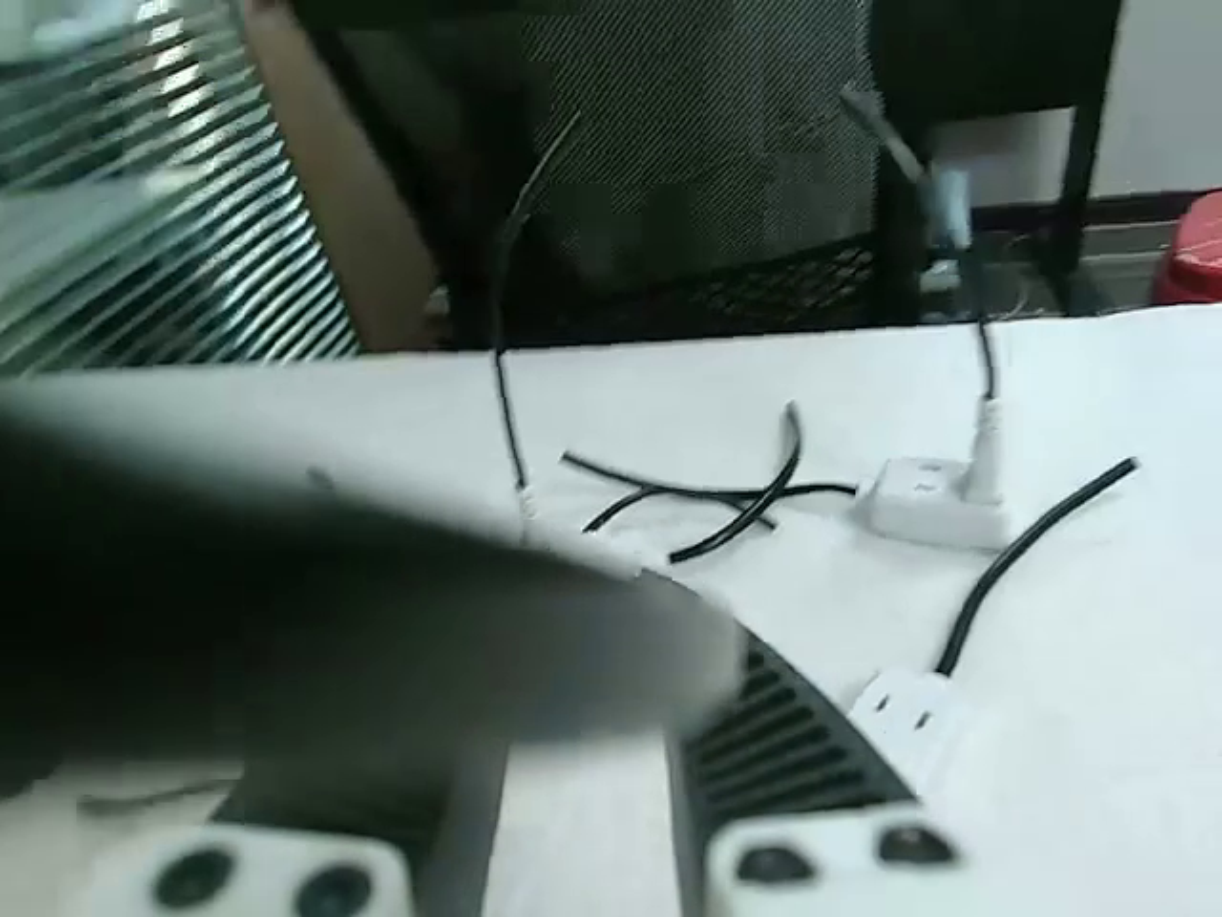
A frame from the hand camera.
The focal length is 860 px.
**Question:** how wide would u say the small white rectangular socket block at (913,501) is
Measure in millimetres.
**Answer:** ~33 mm.

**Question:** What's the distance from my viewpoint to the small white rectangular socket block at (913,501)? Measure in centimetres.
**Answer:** ~31.9 cm.

